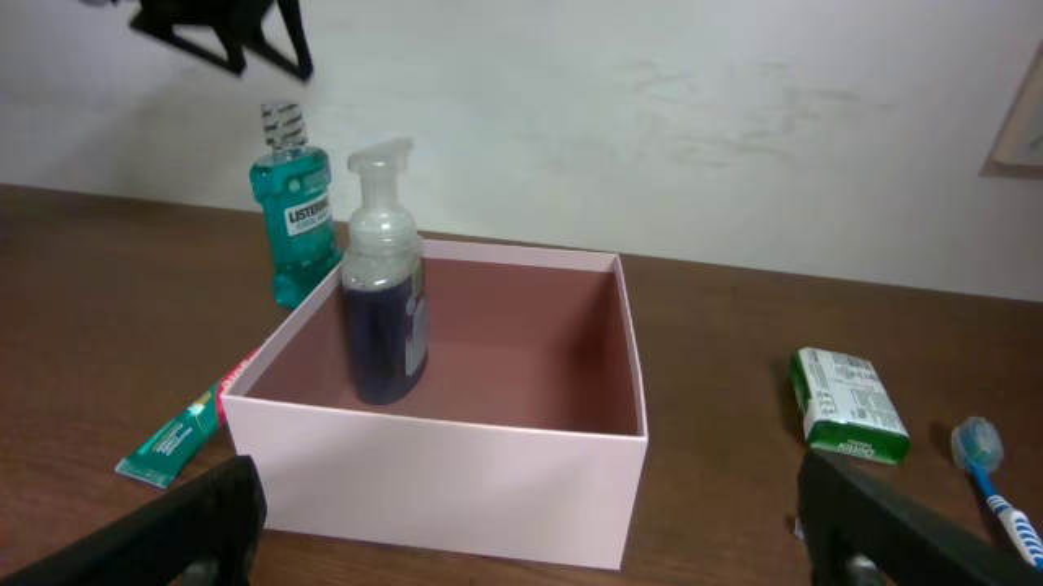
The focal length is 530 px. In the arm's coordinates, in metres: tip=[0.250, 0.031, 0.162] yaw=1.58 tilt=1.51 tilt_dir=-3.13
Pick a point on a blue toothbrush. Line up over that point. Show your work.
Blue toothbrush: pixel (975, 438)
Going straight down, the gripper lands: below the picture
Gap right in the picture ≈ 0.299 m
Gap up in the picture ≈ 0.188 m
Picture right, in the arm's axes = (cos(yaw), sin(yaw)) = (cos(1.58), sin(1.58)) = (-0.009, 1.000)
Picture up, in the arm's axes = (-sin(yaw), cos(yaw)) = (-1.000, -0.009)
Move = gap right × picture right + gap up × picture up = 0.299 × (-0.009, 1.000) + 0.188 × (-1.000, -0.009) = (-0.191, 0.297) m
New position = tip + move = (0.250, 0.031) + (-0.191, 0.297) = (0.059, 0.328) m
Distance to move = √((-0.191)² + 0.297²) = 0.353 m
Lined up already (within 0.02 m)? 0.353 ≥ 0.02, so no
